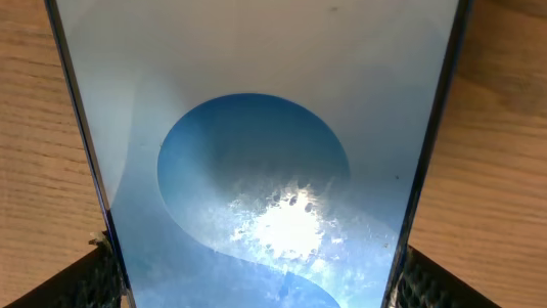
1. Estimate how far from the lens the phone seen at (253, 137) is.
7.2 cm
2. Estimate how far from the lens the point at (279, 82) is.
6.6 cm
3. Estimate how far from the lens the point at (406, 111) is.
6.8 cm
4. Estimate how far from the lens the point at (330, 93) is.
6.7 cm
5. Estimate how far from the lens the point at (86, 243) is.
11.8 cm
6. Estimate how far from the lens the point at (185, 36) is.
6.3 cm
